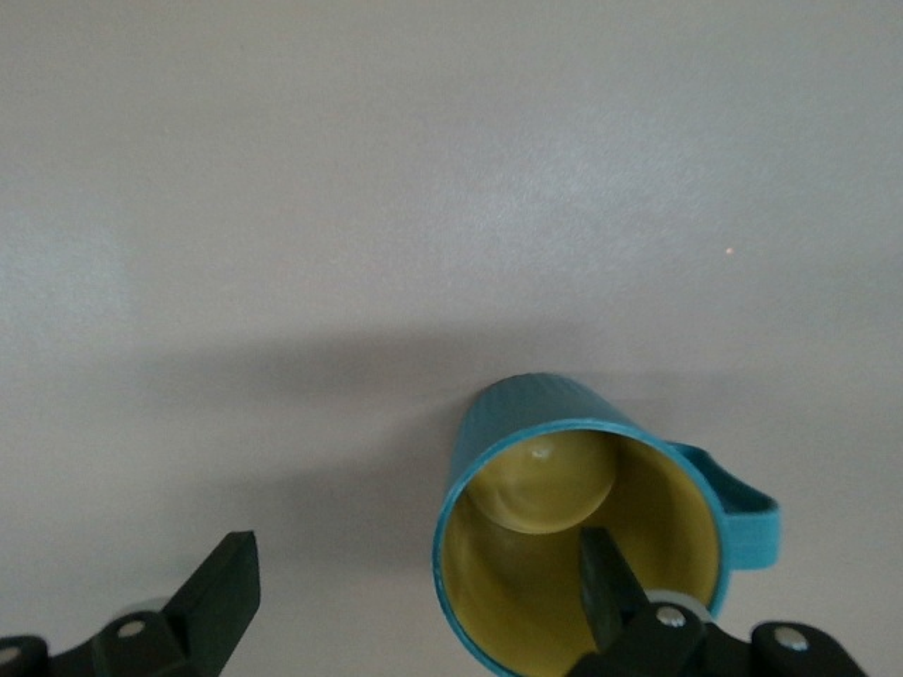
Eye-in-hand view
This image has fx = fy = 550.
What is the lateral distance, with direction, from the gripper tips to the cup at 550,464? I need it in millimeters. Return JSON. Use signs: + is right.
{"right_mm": 53}

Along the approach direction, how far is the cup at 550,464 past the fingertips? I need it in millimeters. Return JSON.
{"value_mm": 74}

